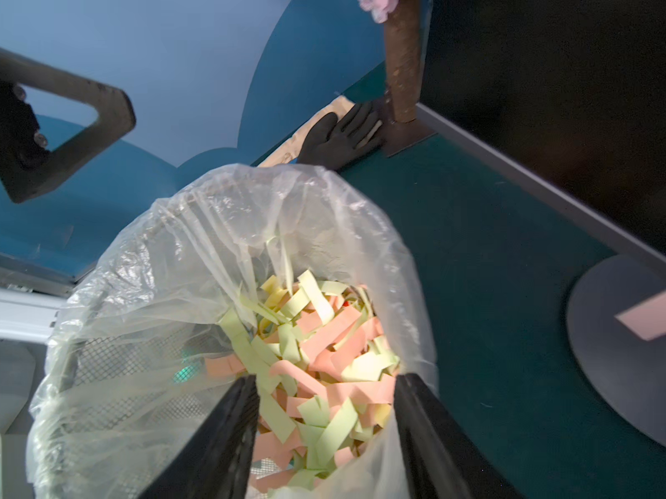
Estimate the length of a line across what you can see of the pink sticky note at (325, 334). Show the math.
Actual size ≈ 7.3 cm
Endpoints: (305, 353), (354, 308)
Size in pixels = √((354 - 305)² + (353 - 308)²) = 67 px
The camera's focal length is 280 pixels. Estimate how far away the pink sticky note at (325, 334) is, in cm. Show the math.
Distance = focal length × actual size / size in pixels = 280 × 7.3 / 67 = 30.5 cm
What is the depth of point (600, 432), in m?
0.294
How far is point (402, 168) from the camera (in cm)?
50.7
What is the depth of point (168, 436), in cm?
22.1
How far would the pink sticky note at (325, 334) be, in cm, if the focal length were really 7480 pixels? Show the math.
Distance = focal length × actual size / size in pixels = 7480 × 7.3 / 67 = 815.0 cm
